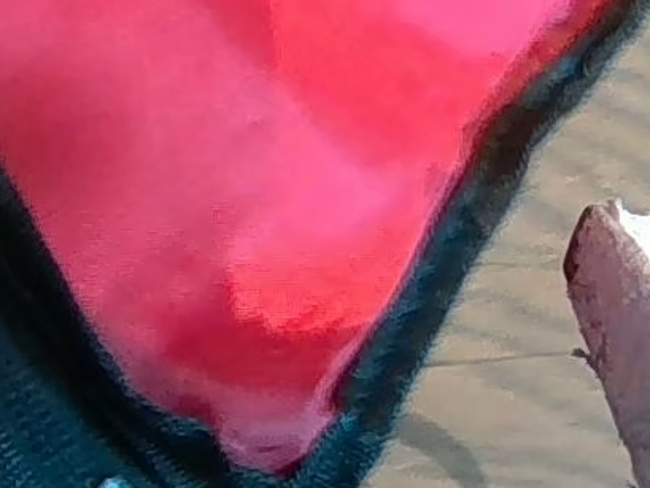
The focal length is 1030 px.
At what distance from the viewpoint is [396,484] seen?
309mm

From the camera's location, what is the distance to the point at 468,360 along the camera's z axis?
0.30m

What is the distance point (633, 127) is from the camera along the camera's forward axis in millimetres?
279

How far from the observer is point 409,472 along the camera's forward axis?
0.31 meters
